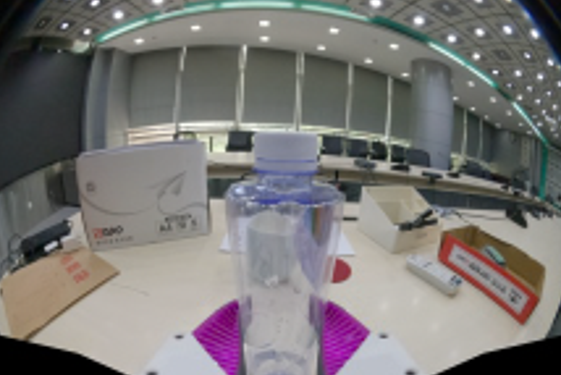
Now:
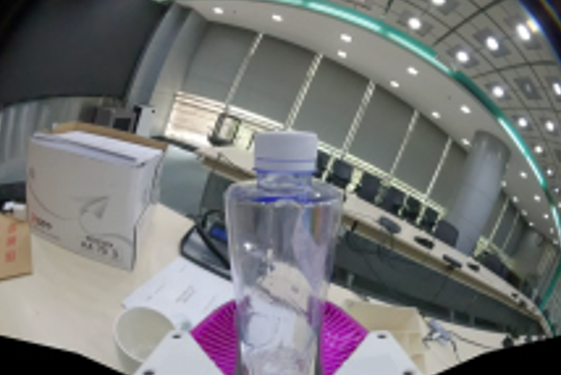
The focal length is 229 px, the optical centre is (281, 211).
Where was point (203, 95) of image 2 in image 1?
[151, 124]
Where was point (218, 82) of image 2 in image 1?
[161, 106]
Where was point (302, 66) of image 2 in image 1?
[232, 63]
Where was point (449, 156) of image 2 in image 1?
[394, 92]
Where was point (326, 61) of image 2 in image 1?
[252, 50]
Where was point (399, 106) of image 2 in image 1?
[332, 65]
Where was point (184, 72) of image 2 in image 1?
[127, 109]
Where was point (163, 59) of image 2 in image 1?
[104, 104]
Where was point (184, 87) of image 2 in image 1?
[132, 123]
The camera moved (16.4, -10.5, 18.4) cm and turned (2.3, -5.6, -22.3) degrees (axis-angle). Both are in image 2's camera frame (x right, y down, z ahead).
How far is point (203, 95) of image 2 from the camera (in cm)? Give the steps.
In image 1: (151, 124)
Lens distortion: too large to triangulate
Depth: about 449.3 cm
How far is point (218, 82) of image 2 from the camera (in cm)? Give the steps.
In image 1: (161, 106)
Lens distortion: too large to triangulate
Depth: about 439.7 cm
